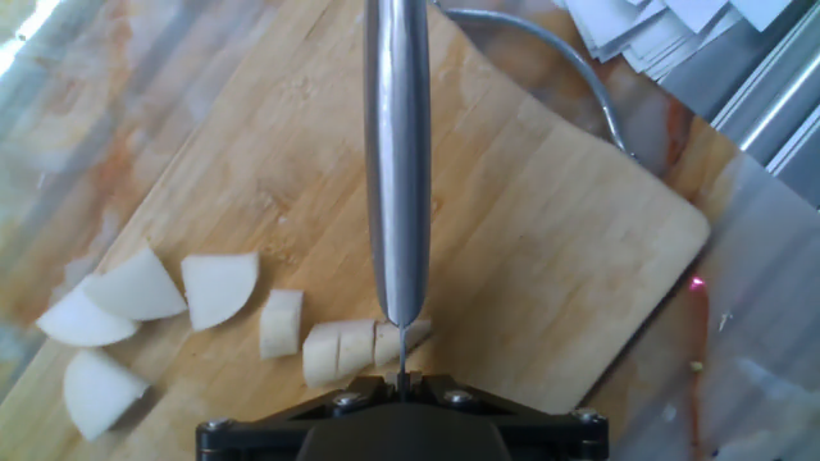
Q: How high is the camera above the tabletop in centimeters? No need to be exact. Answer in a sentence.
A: The camera is at 30 centimeters.
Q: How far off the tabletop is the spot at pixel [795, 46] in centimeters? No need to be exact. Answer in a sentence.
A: It's 0 centimeters up.
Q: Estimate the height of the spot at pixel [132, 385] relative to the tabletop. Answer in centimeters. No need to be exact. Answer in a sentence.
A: It's 3 centimeters up.
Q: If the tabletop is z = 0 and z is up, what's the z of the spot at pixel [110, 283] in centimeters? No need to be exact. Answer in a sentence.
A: It's 3 centimeters up.
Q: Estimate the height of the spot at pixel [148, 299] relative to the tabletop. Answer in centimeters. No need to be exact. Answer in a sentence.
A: Its height is 3 centimeters.
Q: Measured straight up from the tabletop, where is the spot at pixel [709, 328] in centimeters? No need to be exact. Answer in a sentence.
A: It's 0 centimeters up.
